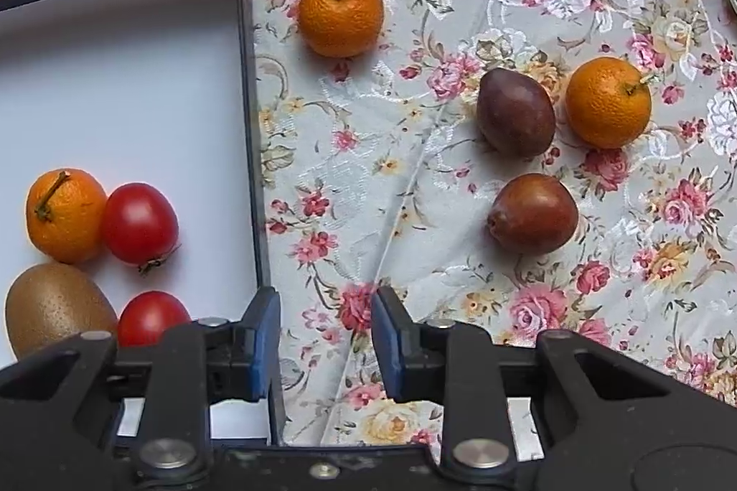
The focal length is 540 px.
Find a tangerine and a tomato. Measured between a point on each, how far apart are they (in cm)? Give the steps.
Tangerine: at (342, 7), depth ≈ 23.1 cm
Tomato: at (139, 220), depth ≈ 21.9 cm
Difference across the image ≈ 12.8 cm
Depth difference = 23.1 - 21.9 = 1.2 cm
Total distance = √(difference across the image² + depth difference²) = √(12.8² + 1.2²) = 12.9 cm
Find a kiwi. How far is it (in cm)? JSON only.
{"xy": [55, 301], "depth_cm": 20.1}
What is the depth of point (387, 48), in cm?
25.8
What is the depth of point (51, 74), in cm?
26.1
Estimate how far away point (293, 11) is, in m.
0.263
